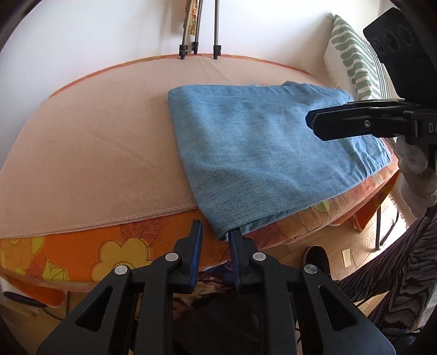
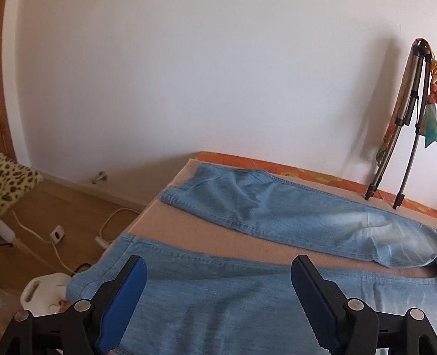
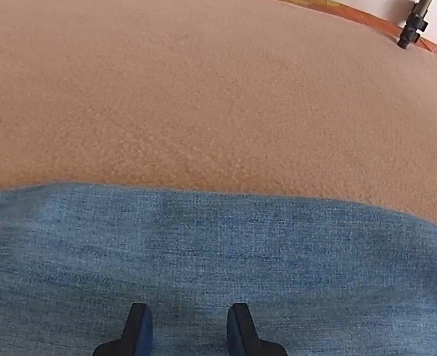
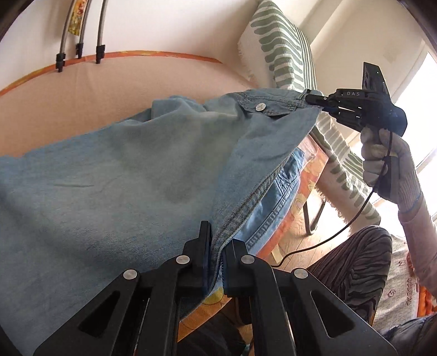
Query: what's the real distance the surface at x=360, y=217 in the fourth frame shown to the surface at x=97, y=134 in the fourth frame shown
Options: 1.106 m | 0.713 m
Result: 0.713 m
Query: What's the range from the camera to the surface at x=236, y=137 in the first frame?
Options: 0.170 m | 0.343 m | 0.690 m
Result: 0.170 m
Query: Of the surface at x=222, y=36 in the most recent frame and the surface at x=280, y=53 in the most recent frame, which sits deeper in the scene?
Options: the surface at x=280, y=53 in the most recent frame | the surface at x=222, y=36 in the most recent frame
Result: the surface at x=222, y=36 in the most recent frame
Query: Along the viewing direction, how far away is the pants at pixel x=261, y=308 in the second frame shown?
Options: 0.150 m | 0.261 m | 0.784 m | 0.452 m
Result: 0.261 m
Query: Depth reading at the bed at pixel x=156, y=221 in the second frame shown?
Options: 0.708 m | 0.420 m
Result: 0.420 m
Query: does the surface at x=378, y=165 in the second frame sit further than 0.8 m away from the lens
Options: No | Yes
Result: No
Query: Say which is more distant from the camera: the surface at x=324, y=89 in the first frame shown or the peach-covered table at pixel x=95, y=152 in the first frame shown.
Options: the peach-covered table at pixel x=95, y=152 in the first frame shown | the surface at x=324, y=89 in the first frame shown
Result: the surface at x=324, y=89 in the first frame shown
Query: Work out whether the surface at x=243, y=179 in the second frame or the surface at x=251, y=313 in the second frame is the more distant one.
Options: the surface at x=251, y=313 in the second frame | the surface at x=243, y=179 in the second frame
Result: the surface at x=243, y=179 in the second frame
